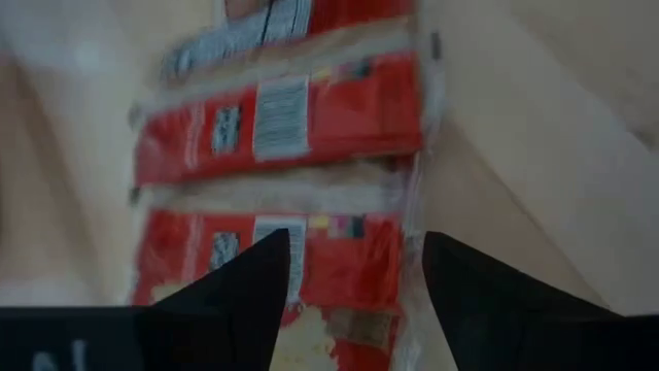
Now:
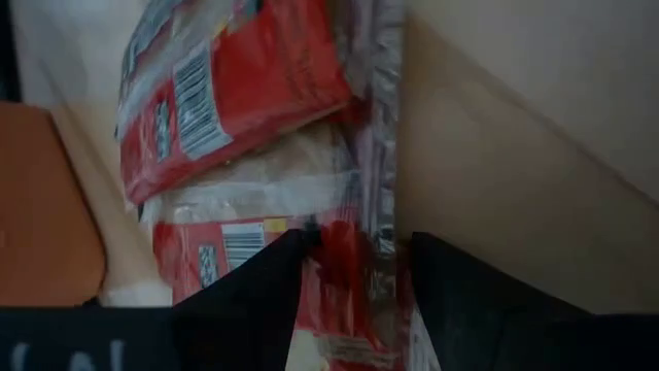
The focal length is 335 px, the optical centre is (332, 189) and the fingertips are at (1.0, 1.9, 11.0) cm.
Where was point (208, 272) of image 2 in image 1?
[222, 258]
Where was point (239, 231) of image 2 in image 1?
[276, 222]
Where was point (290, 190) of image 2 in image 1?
[346, 195]
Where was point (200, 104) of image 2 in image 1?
[286, 120]
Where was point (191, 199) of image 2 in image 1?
[221, 192]
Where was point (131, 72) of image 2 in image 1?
[183, 71]
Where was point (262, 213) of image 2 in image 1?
[309, 210]
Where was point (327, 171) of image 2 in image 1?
[384, 187]
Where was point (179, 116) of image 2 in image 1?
[257, 124]
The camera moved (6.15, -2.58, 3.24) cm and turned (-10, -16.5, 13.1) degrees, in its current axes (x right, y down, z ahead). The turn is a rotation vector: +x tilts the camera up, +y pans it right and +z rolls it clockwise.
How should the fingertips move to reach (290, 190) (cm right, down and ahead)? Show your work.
Same point in image 1: (346, 195)
Lens distortion: small
Without the rotation = (346, 195) rotated by (10, 16.5, -13.1) degrees = (441, 120)
Disparity in x = 441 - 290 = 151 px
Pixels from centre = 441 - 332 = 109 px
Depth = (focal length * move right - pixels from centre * move ahead) / disparity = (335 * 6.15 - 109 * 3.24) / 151 = (2060.25 - 353.16) / 151 = 1707.09 / 151 = 11.3 cm
Right of the camera = (x - centre x) * depth / focal length = (290 - 332) * 11.3 / 335 = -1.4 cm
Down from the camera = (y - centre y) * depth / focal length = (190 - 189) * 11.3 / 335 = 0.0 cm
From the fingertips = (right, down, depth) - fingertips = (-1.4, 0.0, 11.3) - (1.0, 1.9, 11.0) = (-2.4, -1.9, 0.3) cm
Between the fingers? maybe
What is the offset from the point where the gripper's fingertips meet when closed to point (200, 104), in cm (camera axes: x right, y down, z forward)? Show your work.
Same point in image 1: (286, 120)
Lens distortion: small
Without the rotation = (286, 120) rotated by (10, 16.5, -13.1) degrees = (360, 59)
Disparity in x = 360 - 200 = 160 px
Pixels from centre = 360 - 332 = 28 px
Depth = (focal length * move right - pixels from centre * move ahead) / disparity = (335 * 6.15 - 28 * 3.24) / 160 = (2060.25 - 90.72) / 160 = 1969.53 / 160 = 12.3 cm
Right of the camera = (x - centre x) * depth / focal length = (200 - 332) * 12.3 / 335 = -4.8 cm
Down from the camera = (y - centre y) * depth / focal length = (104 - 189) * 12.3 / 335 = -3.1 cm
From the fingertips = (right, down, depth) - fingertips = (-4.8, -3.1, 12.3) - (1.0, 1.9, 11.0) = (-5.8, -5.0, 1.3) cm
Between the fingers? no
